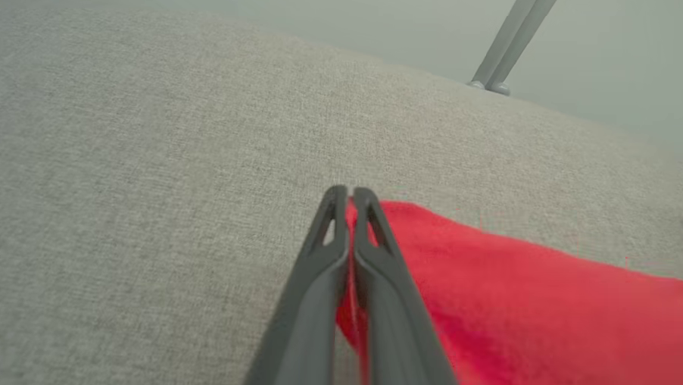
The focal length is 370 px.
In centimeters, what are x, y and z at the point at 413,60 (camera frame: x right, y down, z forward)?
(12.4, -22.9, 63.1)

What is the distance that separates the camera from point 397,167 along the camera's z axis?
0.218 m

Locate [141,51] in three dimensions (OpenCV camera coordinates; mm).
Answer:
(-131, -93, 235)

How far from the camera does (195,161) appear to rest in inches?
7.15

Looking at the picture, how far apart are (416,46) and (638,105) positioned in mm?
449

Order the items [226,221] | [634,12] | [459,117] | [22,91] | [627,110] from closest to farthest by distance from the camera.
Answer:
[226,221], [22,91], [459,117], [634,12], [627,110]

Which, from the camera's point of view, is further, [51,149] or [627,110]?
[627,110]

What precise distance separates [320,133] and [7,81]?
0.566 feet

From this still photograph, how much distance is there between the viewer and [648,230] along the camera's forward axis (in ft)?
0.802

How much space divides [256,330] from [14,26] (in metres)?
0.257

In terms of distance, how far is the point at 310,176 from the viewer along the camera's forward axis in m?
0.195

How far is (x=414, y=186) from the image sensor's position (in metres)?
0.210

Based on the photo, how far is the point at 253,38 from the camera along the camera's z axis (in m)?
0.291

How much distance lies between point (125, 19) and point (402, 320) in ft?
0.975

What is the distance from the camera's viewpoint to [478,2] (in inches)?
22.24

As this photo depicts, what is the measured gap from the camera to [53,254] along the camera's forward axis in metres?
0.135

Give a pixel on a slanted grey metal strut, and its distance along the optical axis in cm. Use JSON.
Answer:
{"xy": [534, 3], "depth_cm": 56.5}

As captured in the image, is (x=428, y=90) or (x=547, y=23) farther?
(x=547, y=23)
